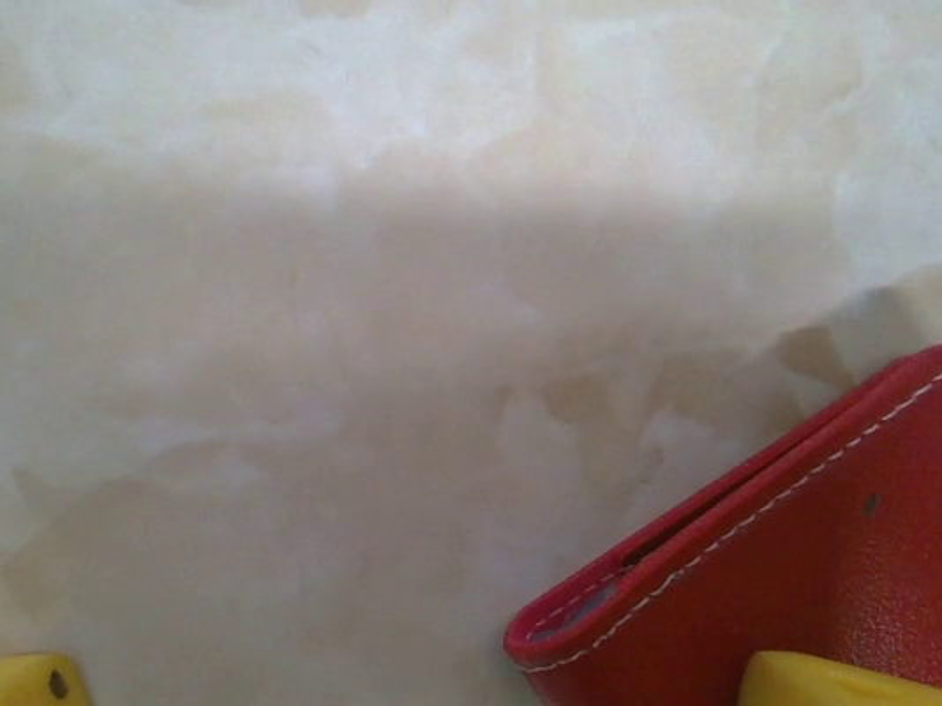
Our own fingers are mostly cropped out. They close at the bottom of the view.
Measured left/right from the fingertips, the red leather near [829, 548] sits 56 mm to the right.
